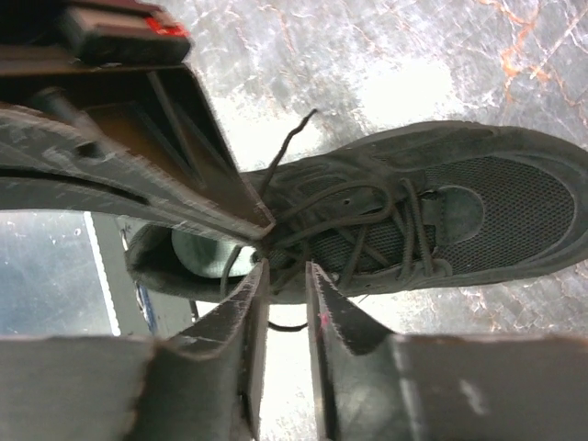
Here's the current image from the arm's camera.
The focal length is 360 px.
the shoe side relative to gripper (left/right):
Right.
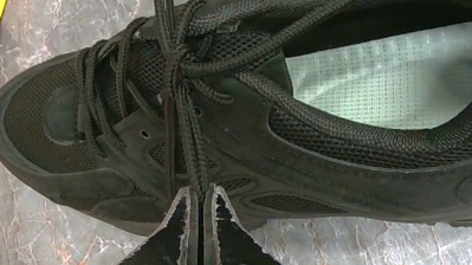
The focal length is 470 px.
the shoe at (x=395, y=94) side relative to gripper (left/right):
Right.
